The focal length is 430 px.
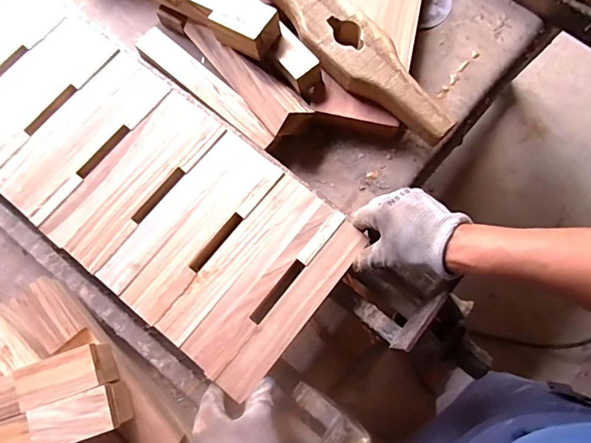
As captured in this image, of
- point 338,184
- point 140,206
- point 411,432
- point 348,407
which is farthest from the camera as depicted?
point 348,407

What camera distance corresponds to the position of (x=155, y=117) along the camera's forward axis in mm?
584

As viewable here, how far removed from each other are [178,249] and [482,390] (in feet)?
1.611

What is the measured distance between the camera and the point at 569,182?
143.8 centimetres

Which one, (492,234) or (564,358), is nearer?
(492,234)

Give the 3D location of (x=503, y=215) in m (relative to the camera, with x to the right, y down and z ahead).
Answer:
(0.713, -0.022, 1.471)

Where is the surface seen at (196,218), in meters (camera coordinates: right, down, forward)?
(-0.127, -0.004, 0.561)

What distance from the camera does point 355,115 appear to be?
63.8cm

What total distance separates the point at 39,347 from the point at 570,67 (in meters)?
1.725

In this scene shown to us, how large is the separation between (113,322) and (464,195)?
1240 mm

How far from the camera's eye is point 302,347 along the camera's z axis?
4.344 ft

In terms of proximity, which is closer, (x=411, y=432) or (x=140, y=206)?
(x=140, y=206)

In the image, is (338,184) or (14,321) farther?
(338,184)

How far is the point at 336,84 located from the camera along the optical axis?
2.112ft

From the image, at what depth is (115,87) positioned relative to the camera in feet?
1.980

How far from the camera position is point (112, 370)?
502mm

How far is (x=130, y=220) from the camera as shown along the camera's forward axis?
0.560 m

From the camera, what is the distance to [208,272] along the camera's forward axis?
544mm

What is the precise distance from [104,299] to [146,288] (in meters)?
0.085

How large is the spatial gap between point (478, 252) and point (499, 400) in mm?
283

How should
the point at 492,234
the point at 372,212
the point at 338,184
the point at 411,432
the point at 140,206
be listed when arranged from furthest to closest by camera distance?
the point at 411,432 > the point at 338,184 > the point at 140,206 > the point at 372,212 > the point at 492,234

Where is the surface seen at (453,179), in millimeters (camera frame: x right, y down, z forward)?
(541, -144, 1472)

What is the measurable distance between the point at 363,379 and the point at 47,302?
95.1cm
